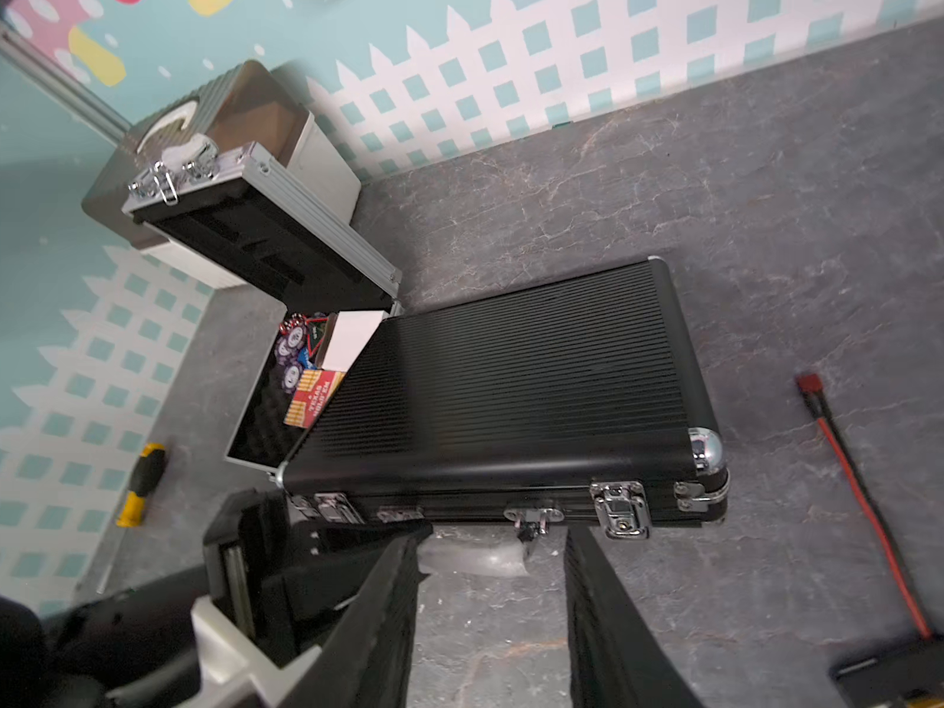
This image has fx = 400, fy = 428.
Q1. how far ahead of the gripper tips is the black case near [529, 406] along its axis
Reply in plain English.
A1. Approximately 13.2 cm.

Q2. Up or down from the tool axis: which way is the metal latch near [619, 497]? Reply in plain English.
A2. Shift down.

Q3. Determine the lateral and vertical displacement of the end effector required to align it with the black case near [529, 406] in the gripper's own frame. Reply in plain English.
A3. It's 2.6 cm to the right and 4.8 cm down.

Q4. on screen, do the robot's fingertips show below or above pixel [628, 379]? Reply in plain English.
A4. The robot's fingertips appear below pixel [628, 379] in the picture.

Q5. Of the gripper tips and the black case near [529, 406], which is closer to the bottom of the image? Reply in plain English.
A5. The gripper tips are closer to the bottom edge than the black case near [529, 406].

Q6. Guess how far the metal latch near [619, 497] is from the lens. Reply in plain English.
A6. Approximately 19.2 cm.

